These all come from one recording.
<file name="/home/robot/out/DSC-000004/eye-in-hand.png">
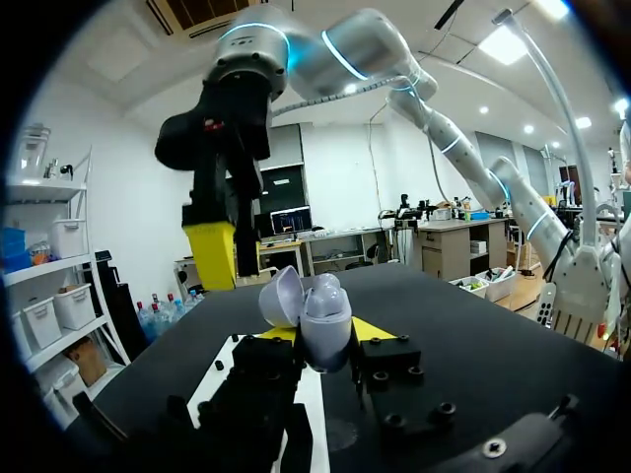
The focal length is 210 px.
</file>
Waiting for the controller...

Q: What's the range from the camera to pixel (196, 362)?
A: 0.8 ft
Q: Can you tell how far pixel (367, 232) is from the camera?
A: 7.6 ft
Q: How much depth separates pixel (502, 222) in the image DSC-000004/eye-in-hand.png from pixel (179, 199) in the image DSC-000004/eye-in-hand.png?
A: 2.8 ft
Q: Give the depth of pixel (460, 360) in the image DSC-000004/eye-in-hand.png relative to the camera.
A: 0.6 ft
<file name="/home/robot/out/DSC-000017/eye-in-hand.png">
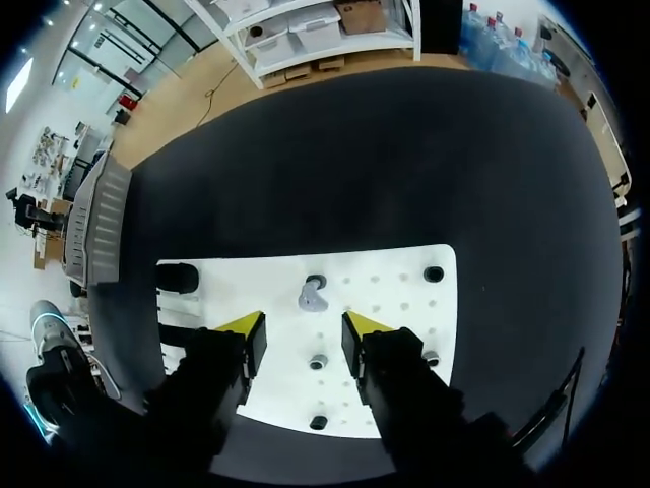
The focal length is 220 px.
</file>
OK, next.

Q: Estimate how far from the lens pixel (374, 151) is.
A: 0.5 ft
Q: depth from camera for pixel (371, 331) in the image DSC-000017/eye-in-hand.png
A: 0.3 ft
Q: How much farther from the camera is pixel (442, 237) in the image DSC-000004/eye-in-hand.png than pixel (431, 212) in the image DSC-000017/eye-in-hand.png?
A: 4.6 ft
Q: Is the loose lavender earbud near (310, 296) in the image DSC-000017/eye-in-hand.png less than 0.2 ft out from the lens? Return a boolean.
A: False
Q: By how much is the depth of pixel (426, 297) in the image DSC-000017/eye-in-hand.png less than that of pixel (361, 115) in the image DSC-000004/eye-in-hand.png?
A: 8.0 ft
